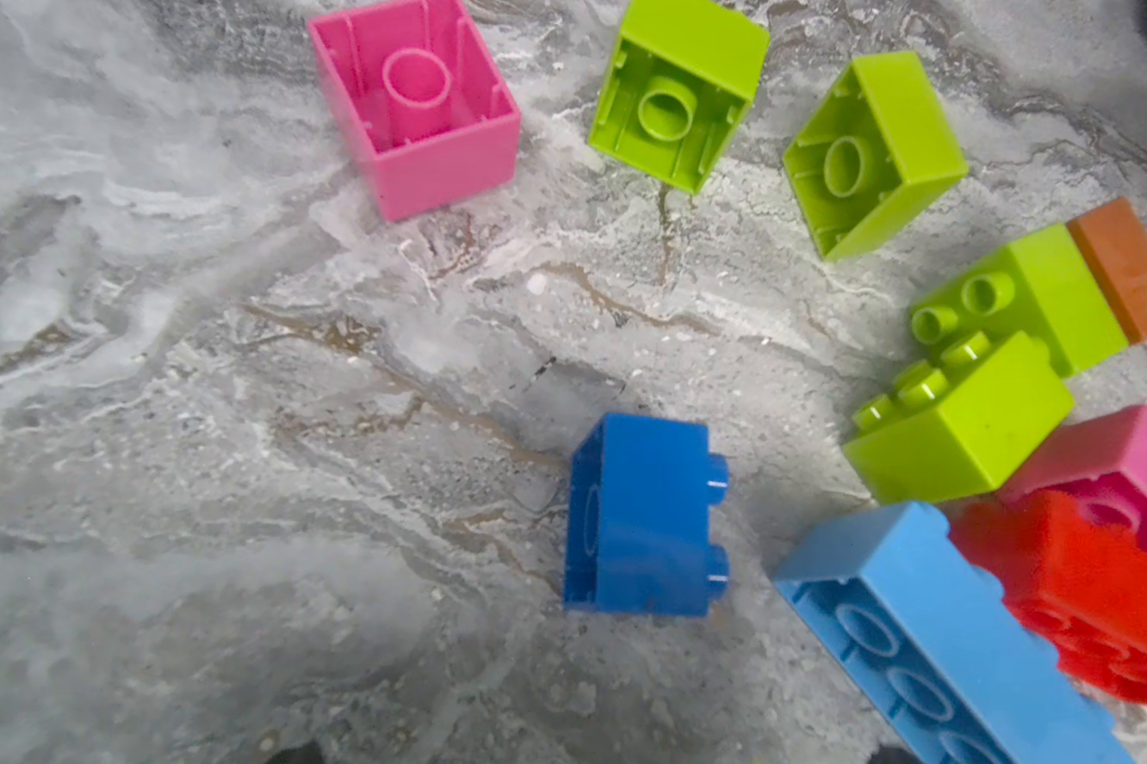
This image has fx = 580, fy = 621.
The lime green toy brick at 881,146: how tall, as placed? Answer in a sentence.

The lime green toy brick at 881,146 rises 31 mm from the work surface.

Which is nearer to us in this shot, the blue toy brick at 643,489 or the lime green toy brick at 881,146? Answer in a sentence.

Of the lime green toy brick at 881,146 and the blue toy brick at 643,489, the one nearer the lens is the blue toy brick.

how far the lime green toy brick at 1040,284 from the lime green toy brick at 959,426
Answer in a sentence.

distance from the lime green toy brick at 1040,284 to the lime green toy brick at 959,426 is roughly 44 mm

